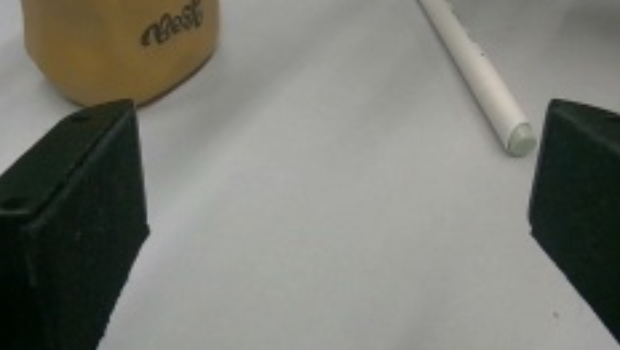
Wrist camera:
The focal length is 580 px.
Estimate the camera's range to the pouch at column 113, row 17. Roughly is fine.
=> About 22cm.
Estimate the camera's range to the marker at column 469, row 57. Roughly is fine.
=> About 26cm.
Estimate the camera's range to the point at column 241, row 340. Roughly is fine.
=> About 18cm.
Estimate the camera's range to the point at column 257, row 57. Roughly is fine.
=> About 27cm.
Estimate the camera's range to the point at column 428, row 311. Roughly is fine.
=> About 18cm.
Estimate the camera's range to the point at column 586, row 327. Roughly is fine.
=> About 18cm.
